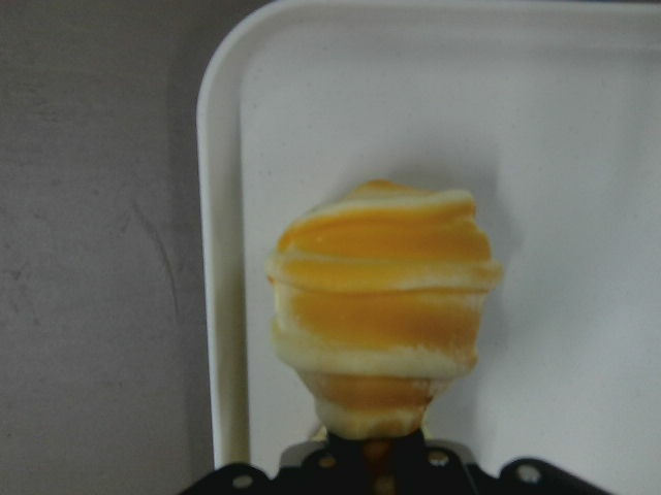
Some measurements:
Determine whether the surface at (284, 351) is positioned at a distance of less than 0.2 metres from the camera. yes
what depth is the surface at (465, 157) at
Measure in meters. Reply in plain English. It's roughly 0.150 metres from the lens.
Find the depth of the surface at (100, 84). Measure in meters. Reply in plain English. I'd say 0.140 metres.
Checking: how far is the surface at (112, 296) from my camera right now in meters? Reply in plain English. 0.157 metres, roughly.
